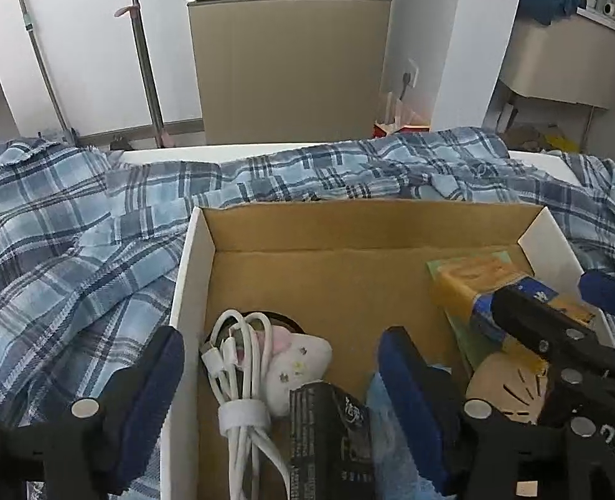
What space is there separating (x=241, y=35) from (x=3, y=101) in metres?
2.13

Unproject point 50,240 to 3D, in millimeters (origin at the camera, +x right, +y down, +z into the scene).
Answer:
(-181, -5, 227)

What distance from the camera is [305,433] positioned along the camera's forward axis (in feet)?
0.45

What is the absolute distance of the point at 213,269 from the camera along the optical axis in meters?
0.23

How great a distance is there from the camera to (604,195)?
0.858 feet

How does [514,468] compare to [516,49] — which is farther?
[516,49]

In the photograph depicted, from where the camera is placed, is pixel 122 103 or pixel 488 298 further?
pixel 122 103

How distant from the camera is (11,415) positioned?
146 mm

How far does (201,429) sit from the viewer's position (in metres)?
0.17

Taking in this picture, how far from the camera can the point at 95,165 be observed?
0.932 feet

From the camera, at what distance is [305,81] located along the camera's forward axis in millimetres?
984

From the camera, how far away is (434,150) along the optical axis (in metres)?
0.34

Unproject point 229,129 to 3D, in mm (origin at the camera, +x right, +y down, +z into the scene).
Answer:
(-227, -351, 1066)

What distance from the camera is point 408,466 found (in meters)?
0.14

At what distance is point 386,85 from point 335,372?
62.00 inches

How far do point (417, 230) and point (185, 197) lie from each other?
0.17 meters

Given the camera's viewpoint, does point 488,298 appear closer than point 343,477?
No

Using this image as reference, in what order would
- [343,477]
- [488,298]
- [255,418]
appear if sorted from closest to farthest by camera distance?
[343,477], [255,418], [488,298]

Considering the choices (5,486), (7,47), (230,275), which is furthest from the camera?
(7,47)

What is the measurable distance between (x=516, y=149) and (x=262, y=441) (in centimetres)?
194.9

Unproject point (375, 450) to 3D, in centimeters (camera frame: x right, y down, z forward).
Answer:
(3.2, 9.1, 15.5)

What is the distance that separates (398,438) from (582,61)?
5.244ft

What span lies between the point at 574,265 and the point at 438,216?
10.2cm
